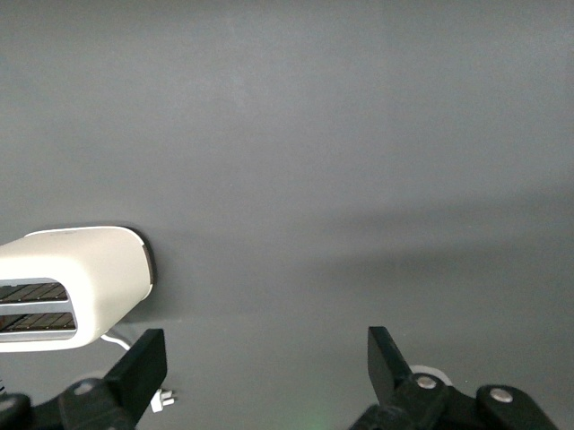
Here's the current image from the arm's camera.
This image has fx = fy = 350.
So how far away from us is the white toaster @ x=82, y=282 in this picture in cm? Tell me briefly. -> The camera is 42.7 centimeters from the white toaster @ x=82, y=282.
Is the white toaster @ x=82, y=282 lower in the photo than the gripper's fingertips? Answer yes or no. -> No.
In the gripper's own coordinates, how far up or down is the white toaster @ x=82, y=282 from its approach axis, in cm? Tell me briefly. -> Move the gripper 4.0 centimeters down.
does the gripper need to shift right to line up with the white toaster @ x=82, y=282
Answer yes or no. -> no
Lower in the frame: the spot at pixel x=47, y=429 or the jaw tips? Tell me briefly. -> The spot at pixel x=47, y=429 is lower in the frame.
